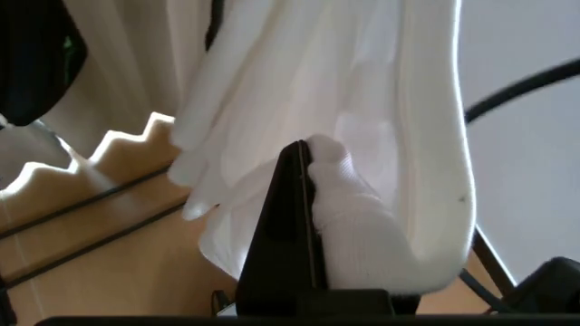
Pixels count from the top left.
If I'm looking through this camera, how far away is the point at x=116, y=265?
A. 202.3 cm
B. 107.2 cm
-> B
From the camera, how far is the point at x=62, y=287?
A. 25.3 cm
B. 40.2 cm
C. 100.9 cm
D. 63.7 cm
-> C
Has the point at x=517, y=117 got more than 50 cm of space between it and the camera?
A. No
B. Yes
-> B
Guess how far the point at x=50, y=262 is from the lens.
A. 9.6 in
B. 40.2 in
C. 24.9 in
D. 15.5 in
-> B
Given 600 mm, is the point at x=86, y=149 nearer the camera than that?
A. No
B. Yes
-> A
